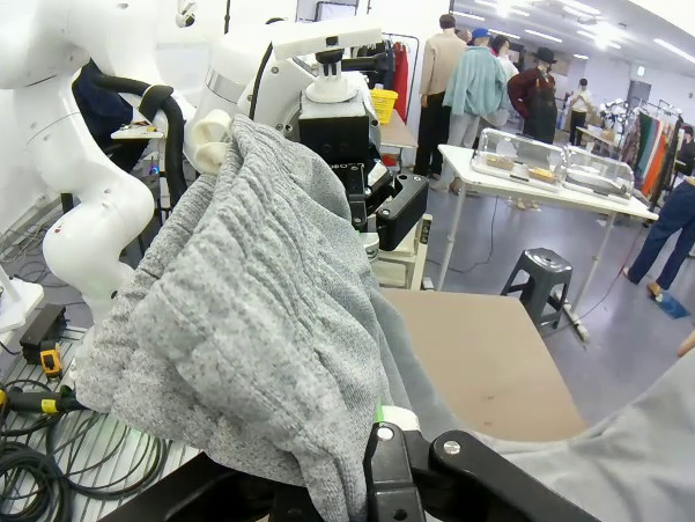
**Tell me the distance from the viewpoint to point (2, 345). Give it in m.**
0.689

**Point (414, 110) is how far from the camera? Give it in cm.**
419.8

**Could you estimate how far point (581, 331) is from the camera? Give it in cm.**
227.7

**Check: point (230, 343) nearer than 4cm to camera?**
No

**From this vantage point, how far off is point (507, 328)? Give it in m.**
0.832

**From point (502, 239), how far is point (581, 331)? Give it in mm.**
1221

